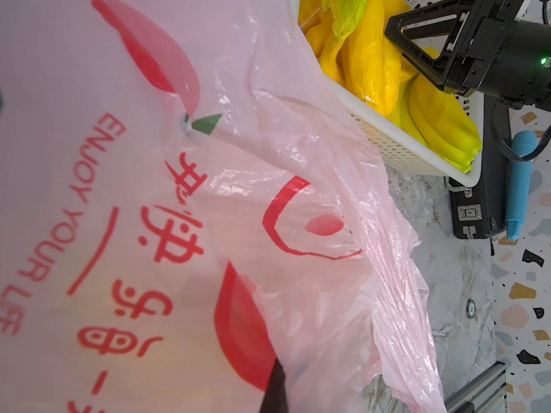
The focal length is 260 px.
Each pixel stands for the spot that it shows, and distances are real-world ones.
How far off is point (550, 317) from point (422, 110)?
0.610 m

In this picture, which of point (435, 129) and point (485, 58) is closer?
point (485, 58)

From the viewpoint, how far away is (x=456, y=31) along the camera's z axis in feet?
0.740

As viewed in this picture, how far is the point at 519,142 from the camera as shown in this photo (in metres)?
0.538

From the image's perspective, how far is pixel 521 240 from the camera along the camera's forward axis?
608 millimetres

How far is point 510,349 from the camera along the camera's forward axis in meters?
0.605

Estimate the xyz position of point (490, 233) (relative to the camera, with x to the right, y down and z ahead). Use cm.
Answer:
(41.6, 4.9, 46.8)

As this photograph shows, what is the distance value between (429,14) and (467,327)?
573mm

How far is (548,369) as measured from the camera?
21.39 inches

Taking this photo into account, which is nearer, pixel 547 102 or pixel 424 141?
pixel 547 102

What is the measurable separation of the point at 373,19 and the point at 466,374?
64.6cm

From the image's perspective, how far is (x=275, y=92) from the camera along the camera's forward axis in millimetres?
151

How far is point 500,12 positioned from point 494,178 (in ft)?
1.366

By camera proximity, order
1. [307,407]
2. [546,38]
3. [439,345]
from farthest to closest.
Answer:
1. [439,345]
2. [546,38]
3. [307,407]

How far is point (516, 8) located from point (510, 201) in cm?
46.2

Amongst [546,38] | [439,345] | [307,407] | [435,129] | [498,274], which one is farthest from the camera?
[498,274]

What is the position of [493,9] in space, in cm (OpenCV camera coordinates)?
(17.3, -14.6, 20.1)

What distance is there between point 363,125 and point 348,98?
0.042 m

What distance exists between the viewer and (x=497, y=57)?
8.24 inches

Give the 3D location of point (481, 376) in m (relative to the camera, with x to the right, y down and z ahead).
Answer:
(0.477, 0.366, 0.542)

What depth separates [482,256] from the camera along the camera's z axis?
585mm

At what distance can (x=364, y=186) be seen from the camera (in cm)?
17.6
